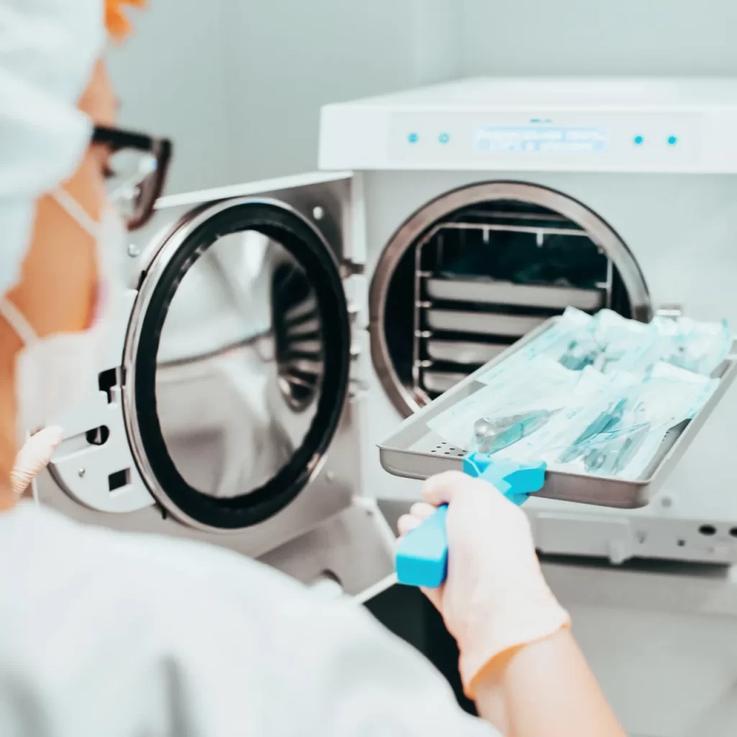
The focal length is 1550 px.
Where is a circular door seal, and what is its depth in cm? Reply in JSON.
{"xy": [148, 352], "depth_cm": 123.7}
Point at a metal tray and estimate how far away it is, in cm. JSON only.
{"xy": [515, 294], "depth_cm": 147.6}
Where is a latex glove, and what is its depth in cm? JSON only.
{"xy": [487, 573], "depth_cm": 98.9}
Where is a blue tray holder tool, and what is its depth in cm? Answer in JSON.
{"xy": [433, 533], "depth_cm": 103.5}
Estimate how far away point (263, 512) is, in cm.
138.1
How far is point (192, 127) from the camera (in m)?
1.825
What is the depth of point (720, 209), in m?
1.344
